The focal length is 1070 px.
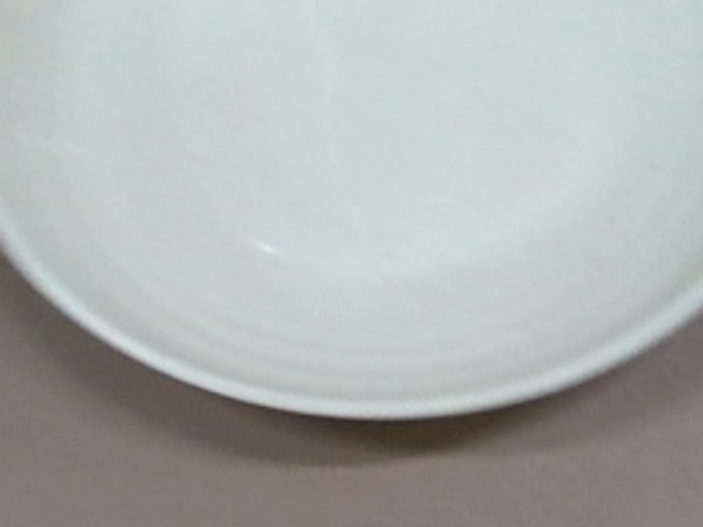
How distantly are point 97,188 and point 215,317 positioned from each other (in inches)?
1.71

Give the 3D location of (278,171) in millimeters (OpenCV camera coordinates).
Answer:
(-17, -21, 247)

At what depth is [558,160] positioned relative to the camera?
24.5cm

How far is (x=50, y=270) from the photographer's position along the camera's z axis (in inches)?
8.40

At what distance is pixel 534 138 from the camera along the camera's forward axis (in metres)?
0.248

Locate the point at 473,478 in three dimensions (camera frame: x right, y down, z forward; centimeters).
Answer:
(2.5, 4.4, 22.0)

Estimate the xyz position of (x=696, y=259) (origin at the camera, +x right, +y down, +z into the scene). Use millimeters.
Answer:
(71, -1, 220)

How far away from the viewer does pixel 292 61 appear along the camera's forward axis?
0.260m

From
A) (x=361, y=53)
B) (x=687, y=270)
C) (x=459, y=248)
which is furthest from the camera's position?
(x=361, y=53)

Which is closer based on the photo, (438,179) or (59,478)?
(59,478)

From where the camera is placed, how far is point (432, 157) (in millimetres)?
247

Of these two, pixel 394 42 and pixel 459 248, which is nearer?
pixel 459 248

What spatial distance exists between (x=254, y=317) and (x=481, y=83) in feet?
0.262

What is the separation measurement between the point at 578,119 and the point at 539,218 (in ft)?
0.091

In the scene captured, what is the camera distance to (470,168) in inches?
9.67

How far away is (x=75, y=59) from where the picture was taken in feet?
0.847

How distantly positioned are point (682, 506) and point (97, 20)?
0.581ft

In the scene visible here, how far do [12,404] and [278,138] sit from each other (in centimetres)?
8.5

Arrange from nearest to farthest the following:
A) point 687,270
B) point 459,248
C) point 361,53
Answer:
point 687,270 → point 459,248 → point 361,53

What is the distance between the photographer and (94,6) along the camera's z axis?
0.265 meters

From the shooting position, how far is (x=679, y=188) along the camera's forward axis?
0.236 m

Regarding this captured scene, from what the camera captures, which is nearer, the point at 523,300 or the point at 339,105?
the point at 523,300

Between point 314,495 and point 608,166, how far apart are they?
0.099m
